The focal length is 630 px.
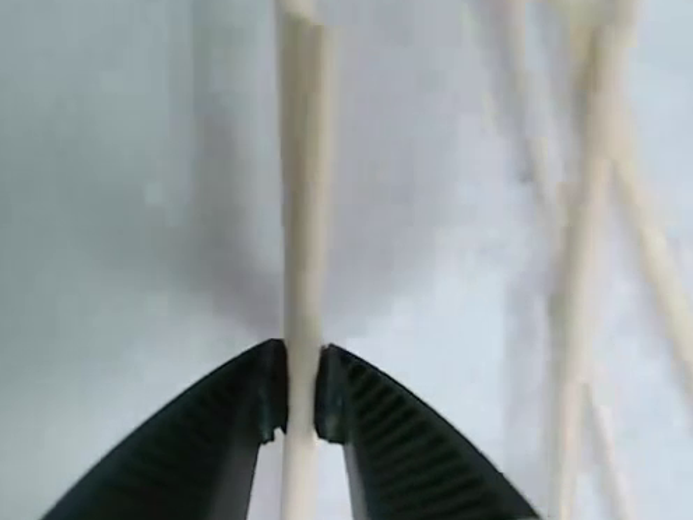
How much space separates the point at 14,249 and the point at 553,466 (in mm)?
137

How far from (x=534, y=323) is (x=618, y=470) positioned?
47 mm

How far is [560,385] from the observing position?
0.15 metres

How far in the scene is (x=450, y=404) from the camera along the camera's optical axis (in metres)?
0.15

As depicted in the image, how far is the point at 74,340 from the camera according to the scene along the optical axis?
14.1cm

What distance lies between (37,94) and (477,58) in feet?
0.29

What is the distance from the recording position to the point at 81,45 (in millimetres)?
124

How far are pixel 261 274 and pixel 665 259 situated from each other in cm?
9.2

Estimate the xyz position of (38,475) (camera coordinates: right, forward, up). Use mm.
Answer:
(-74, 149, -52)

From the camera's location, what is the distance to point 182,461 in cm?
9.5

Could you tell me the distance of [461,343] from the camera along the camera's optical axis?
0.15m

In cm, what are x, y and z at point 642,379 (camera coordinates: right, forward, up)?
(7.2, 15.4, -2.9)

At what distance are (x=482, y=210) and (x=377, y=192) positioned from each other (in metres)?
0.02

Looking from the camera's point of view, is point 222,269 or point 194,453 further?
point 222,269

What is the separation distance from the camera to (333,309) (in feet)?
0.47

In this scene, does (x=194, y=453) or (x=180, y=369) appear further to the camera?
(x=180, y=369)

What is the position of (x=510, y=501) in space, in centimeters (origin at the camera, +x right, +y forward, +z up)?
(2.4, 9.0, -3.5)

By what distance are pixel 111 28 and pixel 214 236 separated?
0.150ft

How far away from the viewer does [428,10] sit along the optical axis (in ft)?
0.42

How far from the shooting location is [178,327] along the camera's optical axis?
0.14 meters
